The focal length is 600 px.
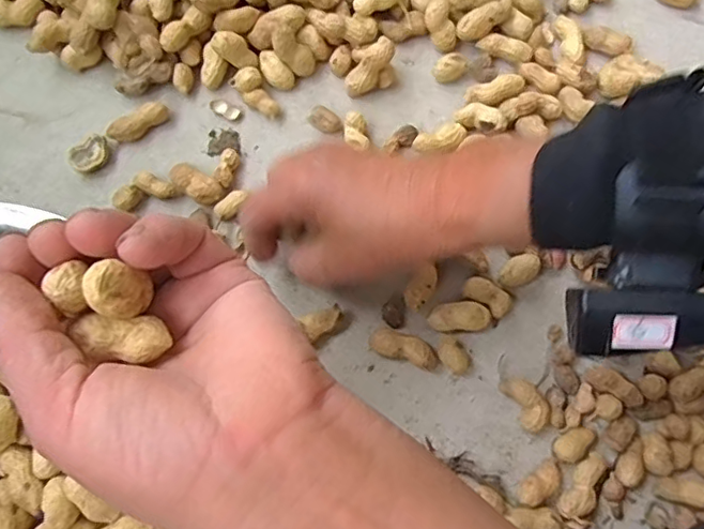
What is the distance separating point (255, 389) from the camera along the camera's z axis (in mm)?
158

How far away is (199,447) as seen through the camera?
150 mm

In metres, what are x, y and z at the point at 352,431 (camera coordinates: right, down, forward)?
(0.000, 0.045, 0.163)

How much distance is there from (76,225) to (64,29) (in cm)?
25.7

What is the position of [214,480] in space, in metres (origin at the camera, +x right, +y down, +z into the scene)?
(-0.034, 0.054, 0.149)

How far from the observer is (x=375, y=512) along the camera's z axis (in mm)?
153

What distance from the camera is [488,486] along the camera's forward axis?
31.7cm

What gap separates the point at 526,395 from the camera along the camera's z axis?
0.323 meters

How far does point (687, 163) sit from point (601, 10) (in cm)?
24.0

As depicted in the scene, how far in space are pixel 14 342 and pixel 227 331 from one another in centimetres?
5.9

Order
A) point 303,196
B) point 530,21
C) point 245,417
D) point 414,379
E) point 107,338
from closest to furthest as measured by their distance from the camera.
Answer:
point 245,417 < point 107,338 < point 303,196 < point 414,379 < point 530,21

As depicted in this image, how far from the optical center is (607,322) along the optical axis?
9.55 inches

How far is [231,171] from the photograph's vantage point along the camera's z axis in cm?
36.2

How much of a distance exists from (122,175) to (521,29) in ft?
0.873

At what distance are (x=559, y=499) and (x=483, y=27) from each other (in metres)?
0.280

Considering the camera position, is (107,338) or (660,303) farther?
(660,303)

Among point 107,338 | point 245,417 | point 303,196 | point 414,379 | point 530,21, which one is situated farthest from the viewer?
point 530,21

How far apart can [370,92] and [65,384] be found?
278 millimetres

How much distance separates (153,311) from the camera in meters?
0.195

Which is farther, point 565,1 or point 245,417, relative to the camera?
point 565,1

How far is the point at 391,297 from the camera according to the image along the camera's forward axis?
0.346 metres

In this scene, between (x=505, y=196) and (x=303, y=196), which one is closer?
(x=505, y=196)

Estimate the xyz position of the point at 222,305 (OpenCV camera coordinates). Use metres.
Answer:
(-0.041, 0.013, 0.187)
